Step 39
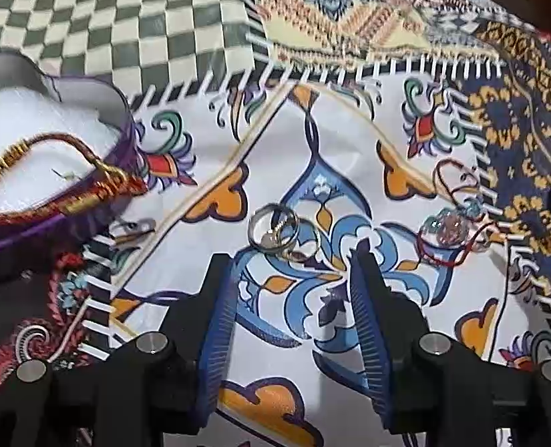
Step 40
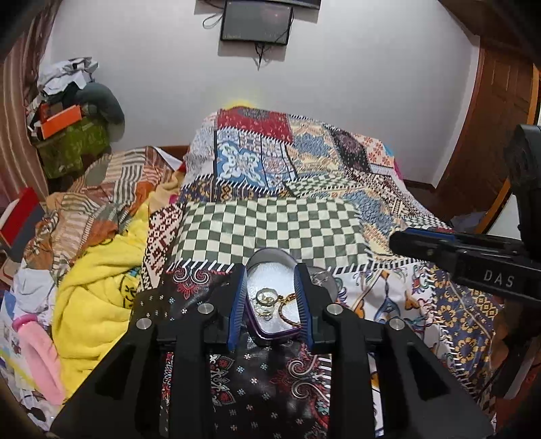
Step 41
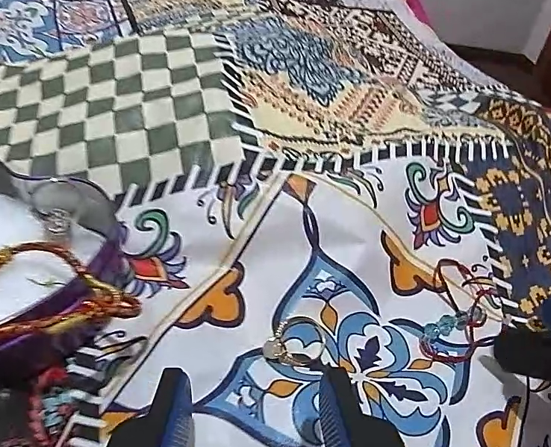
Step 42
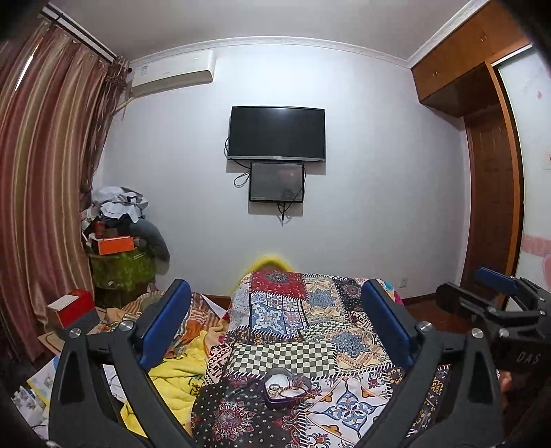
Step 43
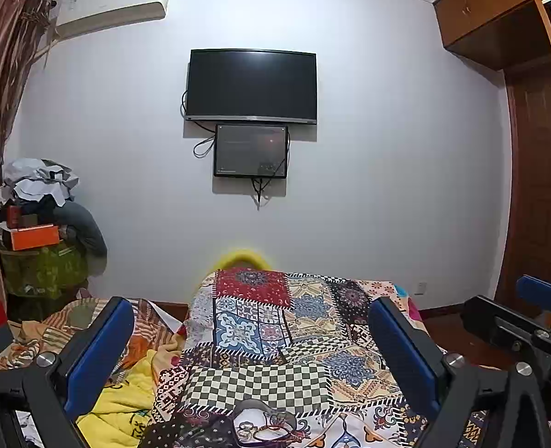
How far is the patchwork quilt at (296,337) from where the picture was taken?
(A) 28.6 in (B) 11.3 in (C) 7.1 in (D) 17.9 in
A
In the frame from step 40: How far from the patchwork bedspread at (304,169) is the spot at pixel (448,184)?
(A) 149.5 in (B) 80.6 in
B
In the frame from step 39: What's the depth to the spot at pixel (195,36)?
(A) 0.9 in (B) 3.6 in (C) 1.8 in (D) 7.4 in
D
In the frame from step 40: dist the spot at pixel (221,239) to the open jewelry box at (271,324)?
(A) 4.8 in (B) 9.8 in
A
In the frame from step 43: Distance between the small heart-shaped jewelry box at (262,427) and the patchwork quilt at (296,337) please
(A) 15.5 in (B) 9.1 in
A
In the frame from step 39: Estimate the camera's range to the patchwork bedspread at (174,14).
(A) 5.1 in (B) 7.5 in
B
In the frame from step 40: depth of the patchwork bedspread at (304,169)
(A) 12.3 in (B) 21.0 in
B
